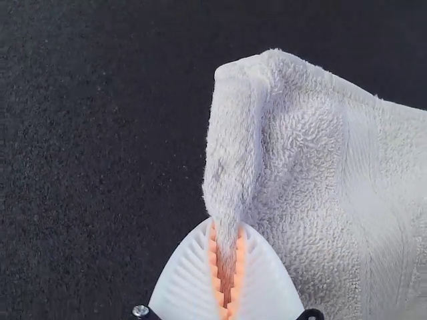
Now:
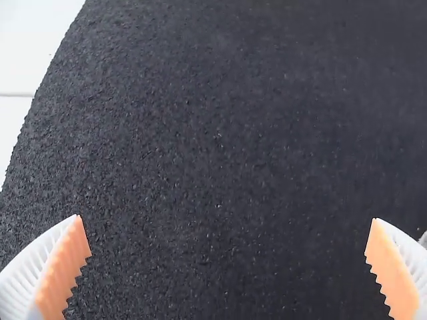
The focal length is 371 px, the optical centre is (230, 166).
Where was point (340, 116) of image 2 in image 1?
out of view
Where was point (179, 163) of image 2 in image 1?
out of view
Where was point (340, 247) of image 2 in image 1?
out of view
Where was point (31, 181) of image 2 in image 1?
out of view
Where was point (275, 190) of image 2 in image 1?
out of view
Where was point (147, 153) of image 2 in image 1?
out of view
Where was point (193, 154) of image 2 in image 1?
out of view
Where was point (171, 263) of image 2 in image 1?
out of view
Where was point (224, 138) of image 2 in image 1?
out of view
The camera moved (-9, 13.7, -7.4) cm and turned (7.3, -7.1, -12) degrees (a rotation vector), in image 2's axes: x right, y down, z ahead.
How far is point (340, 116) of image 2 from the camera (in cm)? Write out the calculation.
Match in image 1: out of view, so can't triangulate
Estimated depth: about 22.1 cm
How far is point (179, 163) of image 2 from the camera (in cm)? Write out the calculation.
Match in image 1: out of view, so can't triangulate
Estimated depth: about 19.9 cm
